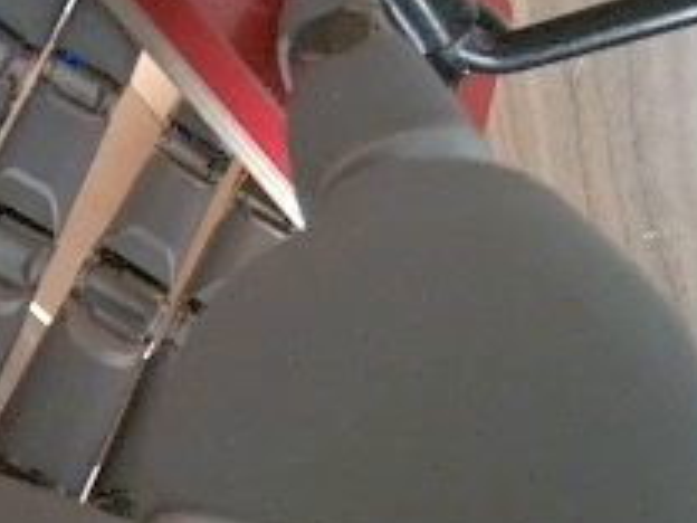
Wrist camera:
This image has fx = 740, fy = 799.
Input: Tell me the distance between the spot at (266, 65) and the spot at (212, 186). [mm]
Output: about 21 mm
Input: Which is at a greater distance from the camera, the spot at (608, 68) or the spot at (266, 65)?
Output: the spot at (608, 68)
Input: How far into the scene is the spot at (15, 236), counting from the camera, in mm?
Output: about 105 mm
Input: Measure the straight-line distance from the spot at (242, 243) to the spot at (38, 65). [mm]
Output: about 45 mm
Input: So how far away from us is the spot at (360, 38) in this picture, in mm?
Output: about 108 mm
Input: How far apart are the spot at (15, 236) and the spot at (360, 38) in real space, point to point, in mm?
Output: about 56 mm
